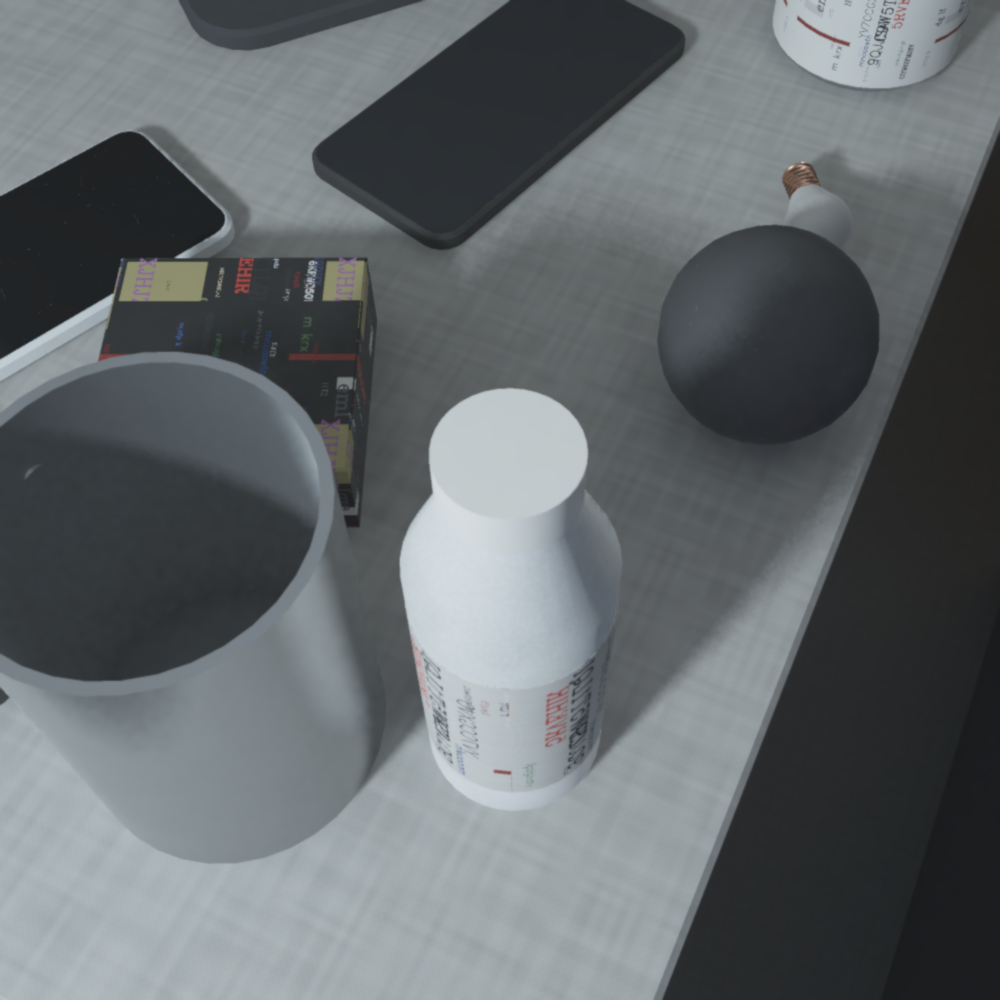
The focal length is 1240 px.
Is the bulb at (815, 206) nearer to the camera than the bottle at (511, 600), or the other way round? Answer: bottle
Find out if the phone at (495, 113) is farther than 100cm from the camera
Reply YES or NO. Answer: NO.
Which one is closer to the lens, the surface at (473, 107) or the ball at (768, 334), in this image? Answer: ball at (768, 334)
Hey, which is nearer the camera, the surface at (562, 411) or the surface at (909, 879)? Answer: surface at (562, 411)
